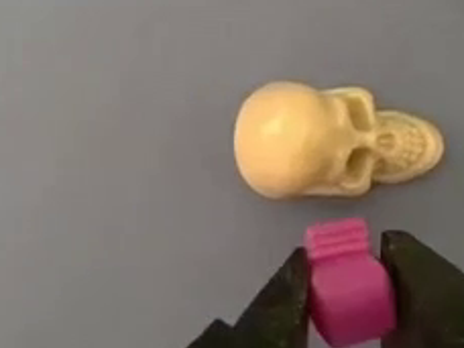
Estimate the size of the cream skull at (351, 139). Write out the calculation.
Real size ≈ 3.5 cm
Edge pixels: (235, 139), (442, 139)
Size in pixels = 442 − 235 = 207 px
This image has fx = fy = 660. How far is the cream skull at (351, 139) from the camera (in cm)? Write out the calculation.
Distance = focal length × real size / size in pixels = 660 × 3.5 / 207 = 11.2 cm
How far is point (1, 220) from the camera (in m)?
0.129
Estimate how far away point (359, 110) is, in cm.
10.6
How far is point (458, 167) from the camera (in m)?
0.116
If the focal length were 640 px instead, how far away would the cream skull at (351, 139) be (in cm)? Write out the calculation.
Distance = focal length × real size / size in pixels = 640 × 3.5 / 207 = 10.8 cm
